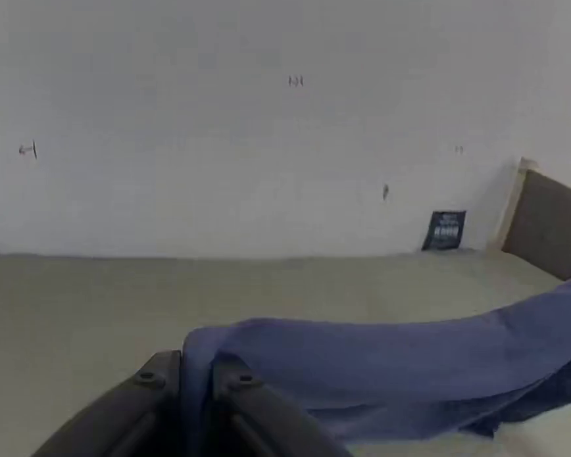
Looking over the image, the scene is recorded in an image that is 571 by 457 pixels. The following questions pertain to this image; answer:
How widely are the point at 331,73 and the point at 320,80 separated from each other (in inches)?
1.51

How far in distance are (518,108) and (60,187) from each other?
4.960 feet

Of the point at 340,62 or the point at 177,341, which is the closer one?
the point at 177,341

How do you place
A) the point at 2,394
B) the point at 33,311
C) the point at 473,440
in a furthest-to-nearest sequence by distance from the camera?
the point at 33,311 → the point at 473,440 → the point at 2,394

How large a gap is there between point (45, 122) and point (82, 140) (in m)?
0.100

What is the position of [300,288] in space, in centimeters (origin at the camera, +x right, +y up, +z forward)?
(3.8, -14.5, 90.7)

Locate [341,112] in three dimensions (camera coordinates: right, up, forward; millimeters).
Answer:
(156, 301, 954)

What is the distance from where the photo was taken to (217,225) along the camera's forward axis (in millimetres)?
967

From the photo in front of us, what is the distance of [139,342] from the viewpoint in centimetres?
61.9

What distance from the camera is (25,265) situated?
74.6 centimetres

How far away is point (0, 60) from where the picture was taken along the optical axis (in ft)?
1.982

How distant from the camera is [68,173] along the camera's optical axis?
77.5cm

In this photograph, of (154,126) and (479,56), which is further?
(479,56)

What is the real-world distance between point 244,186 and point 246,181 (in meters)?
0.013

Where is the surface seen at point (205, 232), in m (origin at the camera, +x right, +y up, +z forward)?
(-0.209, -0.011, 0.965)

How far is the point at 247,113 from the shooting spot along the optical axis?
869 mm

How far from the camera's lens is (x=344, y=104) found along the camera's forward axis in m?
0.948

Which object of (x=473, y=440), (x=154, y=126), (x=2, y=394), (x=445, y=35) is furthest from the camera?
(x=445, y=35)

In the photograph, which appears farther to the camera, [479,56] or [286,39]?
[479,56]

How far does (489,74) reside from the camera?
1079 mm

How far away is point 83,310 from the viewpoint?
66.2 cm

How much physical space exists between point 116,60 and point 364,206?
0.782 meters

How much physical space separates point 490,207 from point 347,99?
0.778 meters
